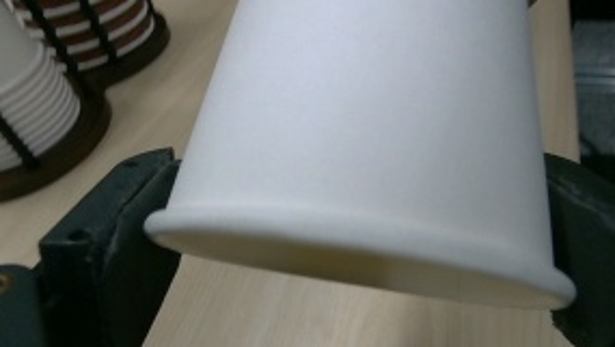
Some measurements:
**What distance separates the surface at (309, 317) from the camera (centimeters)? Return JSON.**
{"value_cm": 18.6}

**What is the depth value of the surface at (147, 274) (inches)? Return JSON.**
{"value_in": 3.2}

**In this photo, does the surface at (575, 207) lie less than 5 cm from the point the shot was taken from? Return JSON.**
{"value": false}

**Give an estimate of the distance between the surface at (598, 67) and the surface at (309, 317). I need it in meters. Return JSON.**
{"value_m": 1.381}

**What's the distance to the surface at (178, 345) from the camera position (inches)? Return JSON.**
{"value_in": 7.4}

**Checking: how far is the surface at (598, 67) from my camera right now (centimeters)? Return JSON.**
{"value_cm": 126.0}

